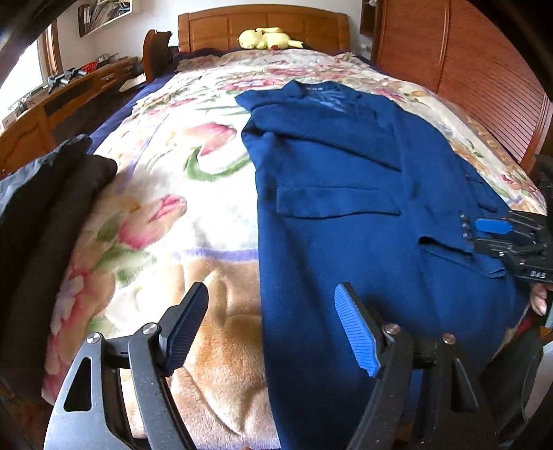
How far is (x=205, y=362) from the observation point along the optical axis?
0.326 ft

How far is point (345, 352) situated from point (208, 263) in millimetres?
111

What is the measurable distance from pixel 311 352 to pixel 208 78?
93.0cm

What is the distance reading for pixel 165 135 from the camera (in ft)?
1.09

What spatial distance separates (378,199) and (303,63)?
123.7cm

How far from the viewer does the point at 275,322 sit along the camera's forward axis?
113 millimetres

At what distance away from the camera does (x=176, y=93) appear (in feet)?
1.80

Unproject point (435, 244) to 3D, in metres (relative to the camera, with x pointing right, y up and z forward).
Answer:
(0.144, -0.011, 0.147)

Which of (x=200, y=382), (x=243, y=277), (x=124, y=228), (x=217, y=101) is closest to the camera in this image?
(x=200, y=382)

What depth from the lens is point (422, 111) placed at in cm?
50.0

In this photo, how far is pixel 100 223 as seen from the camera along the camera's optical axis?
7.55 inches

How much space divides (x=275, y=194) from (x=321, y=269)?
0.09m

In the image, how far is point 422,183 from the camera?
219 millimetres

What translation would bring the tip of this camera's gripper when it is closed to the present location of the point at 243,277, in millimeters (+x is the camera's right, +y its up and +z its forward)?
(-19, 4, 16)

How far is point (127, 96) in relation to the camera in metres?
0.87

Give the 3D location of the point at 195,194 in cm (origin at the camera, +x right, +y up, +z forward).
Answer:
(-8.4, 4.2, 22.3)

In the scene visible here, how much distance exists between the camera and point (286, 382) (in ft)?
0.30

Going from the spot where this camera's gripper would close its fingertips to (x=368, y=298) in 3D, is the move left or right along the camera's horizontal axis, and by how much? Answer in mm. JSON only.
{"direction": "right", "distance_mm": 63}

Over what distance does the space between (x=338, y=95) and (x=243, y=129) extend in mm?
347

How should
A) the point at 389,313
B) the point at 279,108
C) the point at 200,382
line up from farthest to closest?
the point at 279,108 → the point at 389,313 → the point at 200,382

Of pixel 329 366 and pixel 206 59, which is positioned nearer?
pixel 329 366

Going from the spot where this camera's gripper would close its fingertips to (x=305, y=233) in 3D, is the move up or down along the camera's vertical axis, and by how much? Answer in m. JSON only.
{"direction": "up", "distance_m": 0.034}

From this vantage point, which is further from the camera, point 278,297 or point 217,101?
point 217,101

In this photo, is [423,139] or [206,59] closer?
[423,139]

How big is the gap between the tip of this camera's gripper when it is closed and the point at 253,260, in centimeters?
3.5

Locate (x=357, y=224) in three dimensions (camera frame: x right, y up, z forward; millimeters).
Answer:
(73, 7, 170)

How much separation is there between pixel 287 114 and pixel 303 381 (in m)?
0.34
